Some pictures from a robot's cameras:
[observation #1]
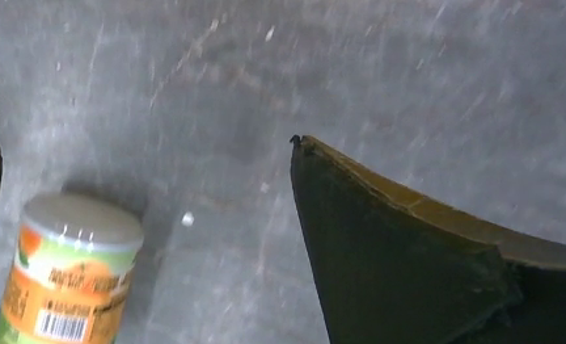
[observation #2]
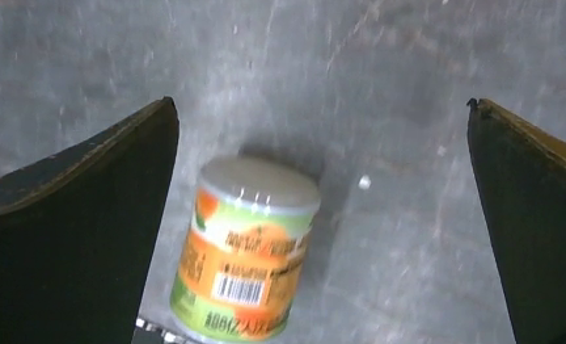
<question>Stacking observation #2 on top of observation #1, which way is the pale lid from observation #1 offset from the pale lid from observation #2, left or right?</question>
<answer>left</answer>
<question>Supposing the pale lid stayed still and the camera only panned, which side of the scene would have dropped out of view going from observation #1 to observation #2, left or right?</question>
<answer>right</answer>
